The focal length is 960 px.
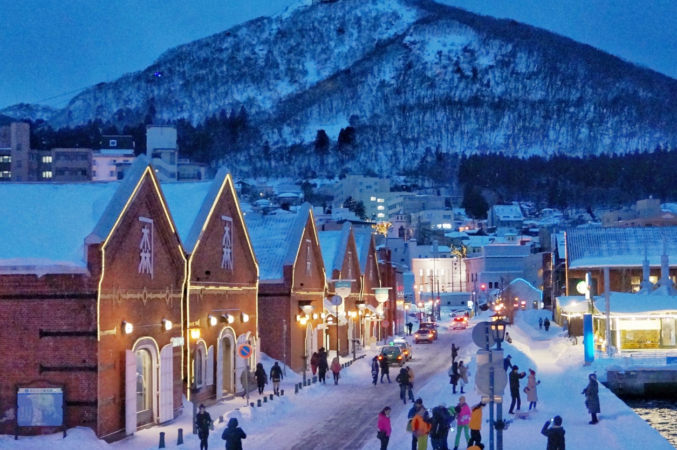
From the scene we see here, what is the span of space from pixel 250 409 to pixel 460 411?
27.5 ft

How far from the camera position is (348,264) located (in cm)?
6694

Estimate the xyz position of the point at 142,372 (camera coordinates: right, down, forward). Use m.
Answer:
(-5.85, 4.38, 28.52)

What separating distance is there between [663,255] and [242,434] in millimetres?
45650

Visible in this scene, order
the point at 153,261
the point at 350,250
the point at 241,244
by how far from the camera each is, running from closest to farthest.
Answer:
the point at 153,261, the point at 241,244, the point at 350,250

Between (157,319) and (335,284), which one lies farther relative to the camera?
(335,284)

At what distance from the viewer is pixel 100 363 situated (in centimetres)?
2465

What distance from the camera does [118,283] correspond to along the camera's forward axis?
26347mm

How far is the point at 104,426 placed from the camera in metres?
24.8

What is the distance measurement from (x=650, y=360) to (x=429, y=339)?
30203 millimetres

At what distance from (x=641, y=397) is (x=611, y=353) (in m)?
4.67

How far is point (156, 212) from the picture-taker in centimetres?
2973

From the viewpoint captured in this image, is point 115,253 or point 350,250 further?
point 350,250

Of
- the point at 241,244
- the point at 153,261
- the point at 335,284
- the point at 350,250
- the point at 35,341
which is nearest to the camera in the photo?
the point at 35,341

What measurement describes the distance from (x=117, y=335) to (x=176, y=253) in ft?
18.3

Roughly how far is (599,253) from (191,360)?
51334 mm

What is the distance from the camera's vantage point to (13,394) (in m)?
24.1

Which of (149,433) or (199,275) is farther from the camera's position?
(199,275)

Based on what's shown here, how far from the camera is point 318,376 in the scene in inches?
1753

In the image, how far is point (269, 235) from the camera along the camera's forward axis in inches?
2013

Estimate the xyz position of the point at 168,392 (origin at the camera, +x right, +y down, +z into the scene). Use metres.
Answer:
(-5.29, 5.21, 29.85)

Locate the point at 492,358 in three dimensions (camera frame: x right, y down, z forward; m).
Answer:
(2.62, 2.27, 16.45)

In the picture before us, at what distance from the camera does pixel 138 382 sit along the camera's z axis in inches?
1106
